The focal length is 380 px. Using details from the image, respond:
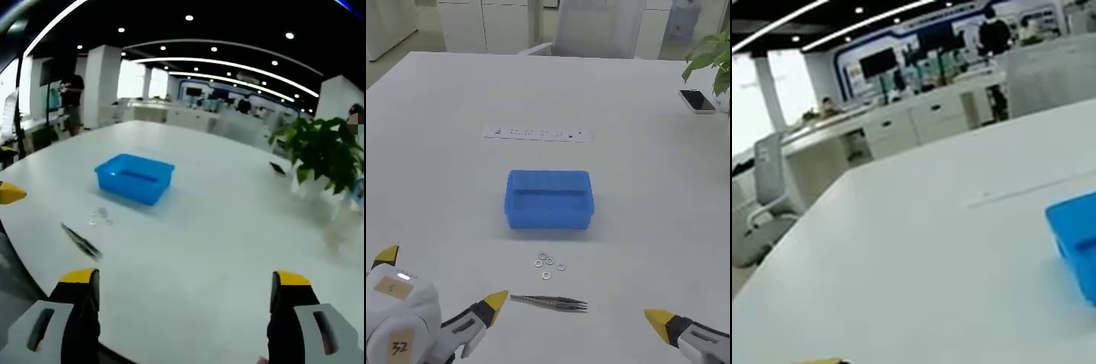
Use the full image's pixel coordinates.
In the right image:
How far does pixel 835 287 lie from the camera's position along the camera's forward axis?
1.686 feet

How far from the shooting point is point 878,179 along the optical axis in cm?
97.4

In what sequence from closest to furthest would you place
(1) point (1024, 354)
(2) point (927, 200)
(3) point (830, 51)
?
(1) point (1024, 354)
(2) point (927, 200)
(3) point (830, 51)

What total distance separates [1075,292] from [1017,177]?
34.7 centimetres

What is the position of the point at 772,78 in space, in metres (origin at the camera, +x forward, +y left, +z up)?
(5.051, 2.118, 1.389)

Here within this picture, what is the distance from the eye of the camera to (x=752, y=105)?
14.993 ft

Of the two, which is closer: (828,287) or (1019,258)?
(1019,258)

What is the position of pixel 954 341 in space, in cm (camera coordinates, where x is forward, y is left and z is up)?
(32.4, -2.9, -14.3)

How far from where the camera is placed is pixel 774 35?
5263 millimetres

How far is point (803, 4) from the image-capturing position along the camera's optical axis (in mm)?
4931

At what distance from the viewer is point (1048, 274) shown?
1.169 feet

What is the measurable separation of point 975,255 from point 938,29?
17.166 feet

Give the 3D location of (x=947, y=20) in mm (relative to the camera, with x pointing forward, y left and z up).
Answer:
(5112, -341, 2275)

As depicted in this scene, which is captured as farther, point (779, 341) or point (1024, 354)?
point (779, 341)

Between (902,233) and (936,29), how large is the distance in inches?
201.12

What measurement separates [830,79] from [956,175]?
5.572 metres

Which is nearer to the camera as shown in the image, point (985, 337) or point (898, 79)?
point (985, 337)

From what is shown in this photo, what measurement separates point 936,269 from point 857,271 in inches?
5.44

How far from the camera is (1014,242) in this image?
0.444 metres

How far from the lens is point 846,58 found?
5734 mm

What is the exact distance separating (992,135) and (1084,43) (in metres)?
1.063

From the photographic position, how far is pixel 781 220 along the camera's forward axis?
2.001 meters

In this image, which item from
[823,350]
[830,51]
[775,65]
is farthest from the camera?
[830,51]
